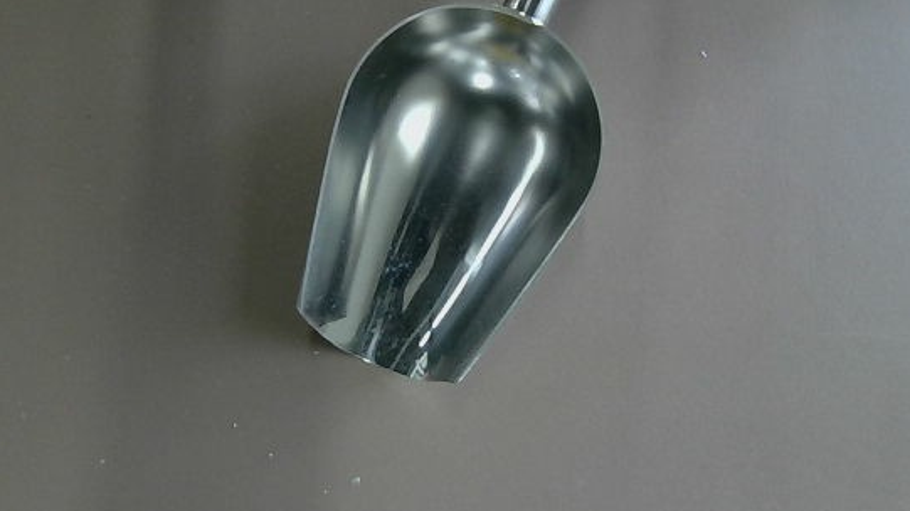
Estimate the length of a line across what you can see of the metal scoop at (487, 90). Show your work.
True size ≈ 9.1 cm
Opposite edges: (362, 59), (599, 118)
Size in pixels = √((599 − 362)² + (118 − 59)²) = 244 px
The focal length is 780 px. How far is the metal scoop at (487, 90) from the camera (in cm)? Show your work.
Depth = focal length × true size / size in pixels = 780 × 9.1 / 244 = 29.1 cm
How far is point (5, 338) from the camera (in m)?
0.312
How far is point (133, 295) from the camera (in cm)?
31.5
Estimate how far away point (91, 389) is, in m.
0.313
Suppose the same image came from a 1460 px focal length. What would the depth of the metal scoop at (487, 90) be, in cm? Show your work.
Depth = focal length × true size / size in pixels = 1460 × 9.1 / 244 = 54.5 cm
